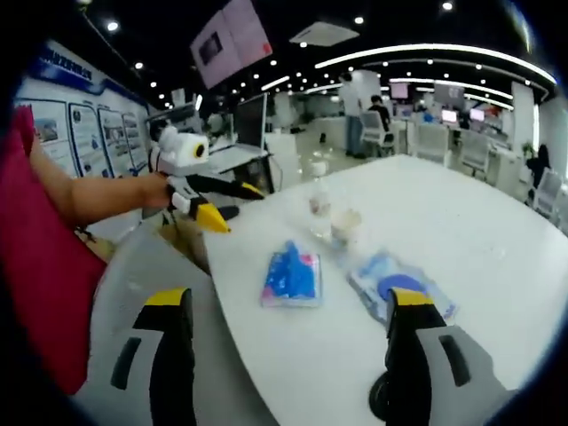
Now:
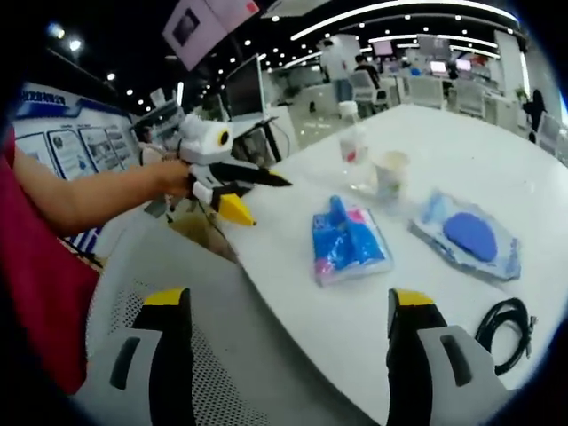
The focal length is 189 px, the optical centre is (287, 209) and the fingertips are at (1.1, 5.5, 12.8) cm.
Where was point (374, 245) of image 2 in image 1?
[311, 285]
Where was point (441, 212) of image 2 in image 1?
[380, 270]
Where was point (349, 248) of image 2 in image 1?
[289, 283]
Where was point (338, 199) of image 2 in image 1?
[292, 244]
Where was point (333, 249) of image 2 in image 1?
[280, 281]
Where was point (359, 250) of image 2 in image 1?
[298, 287]
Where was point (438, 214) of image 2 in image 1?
[377, 272]
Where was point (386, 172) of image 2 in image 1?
[337, 230]
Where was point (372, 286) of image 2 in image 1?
[300, 315]
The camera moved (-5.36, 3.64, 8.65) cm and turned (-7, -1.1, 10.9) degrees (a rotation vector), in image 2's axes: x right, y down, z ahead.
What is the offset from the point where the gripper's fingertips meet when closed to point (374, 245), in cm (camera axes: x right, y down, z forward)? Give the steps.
Match in image 1: (311, 285)
Lens distortion: too large to triangulate
Depth ~ 23.6 cm
Right of the camera ~ 12.0 cm
Down from the camera ~ 4.9 cm
From the fingertips = (right, down, depth) - fingertips = (12.0, 4.9, 23.6) - (1.1, 5.5, 12.8) = (10.9, -0.6, 10.8) cm
Would closing now pinch that exact spot? no
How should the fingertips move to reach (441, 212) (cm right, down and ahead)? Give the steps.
Match in image 1: (380, 270)
Lens distortion: too large to triangulate
Depth ~ 23.4 cm
Right of the camera ~ 25.3 cm
Down from the camera ~ 0.5 cm
From the fingertips = (right, down, depth) - fingertips = (25.3, 0.5, 23.4) - (1.1, 5.5, 12.8) = (24.2, -5.0, 10.6) cm
Would closing now pinch that exact spot? no
